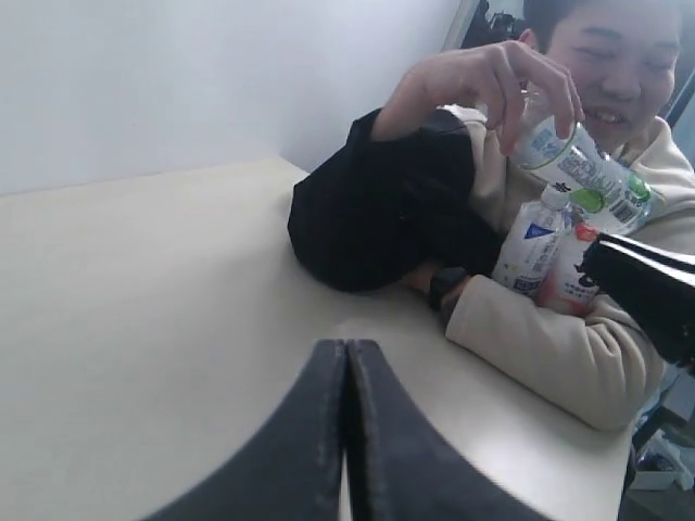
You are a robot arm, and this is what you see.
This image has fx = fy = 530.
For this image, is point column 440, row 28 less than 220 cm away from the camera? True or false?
true
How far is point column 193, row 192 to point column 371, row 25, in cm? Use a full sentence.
Going straight from point column 193, row 192 to point column 371, row 25 covers 50.3 cm.
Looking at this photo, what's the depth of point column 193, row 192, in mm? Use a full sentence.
Point column 193, row 192 is at a depth of 785 mm.
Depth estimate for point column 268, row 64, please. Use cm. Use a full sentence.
Relative to the camera, point column 268, row 64 sits at a depth of 86.3 cm.
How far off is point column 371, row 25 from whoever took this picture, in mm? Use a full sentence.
The estimated depth of point column 371, row 25 from the camera is 1034 mm.
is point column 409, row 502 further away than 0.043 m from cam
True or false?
true
